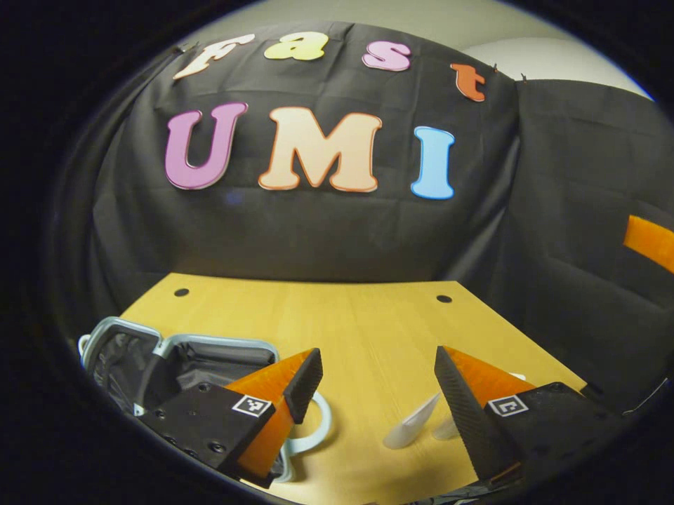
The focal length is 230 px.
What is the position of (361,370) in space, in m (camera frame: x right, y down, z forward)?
(0.035, 0.239, 0.349)

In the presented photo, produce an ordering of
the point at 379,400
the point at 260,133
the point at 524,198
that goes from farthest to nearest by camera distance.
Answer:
the point at 524,198
the point at 260,133
the point at 379,400

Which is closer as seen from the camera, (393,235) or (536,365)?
(536,365)

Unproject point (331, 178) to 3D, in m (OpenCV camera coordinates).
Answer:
(-0.022, -0.241, 0.618)

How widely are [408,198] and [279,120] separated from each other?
1.579 ft

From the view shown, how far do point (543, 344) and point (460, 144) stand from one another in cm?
101.7

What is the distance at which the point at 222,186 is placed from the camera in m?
0.577

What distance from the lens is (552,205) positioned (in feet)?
1.850

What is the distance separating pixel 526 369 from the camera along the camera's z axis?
0.277 m

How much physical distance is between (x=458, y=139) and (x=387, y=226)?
441 mm

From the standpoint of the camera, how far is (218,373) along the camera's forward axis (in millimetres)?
292

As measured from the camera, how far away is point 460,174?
0.655 metres

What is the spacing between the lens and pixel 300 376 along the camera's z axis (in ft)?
0.336

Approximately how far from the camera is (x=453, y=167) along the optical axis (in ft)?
2.118

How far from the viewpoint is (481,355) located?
353 millimetres

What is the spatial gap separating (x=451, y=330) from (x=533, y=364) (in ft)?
0.772

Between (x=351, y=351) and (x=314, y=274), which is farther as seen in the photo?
(x=314, y=274)

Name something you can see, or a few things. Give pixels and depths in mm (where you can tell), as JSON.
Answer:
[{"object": "white skin care tube", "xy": [412, 426]}, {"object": "wooden table", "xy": [352, 315], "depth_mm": 530}, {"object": "small suitcase", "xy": [177, 359]}]
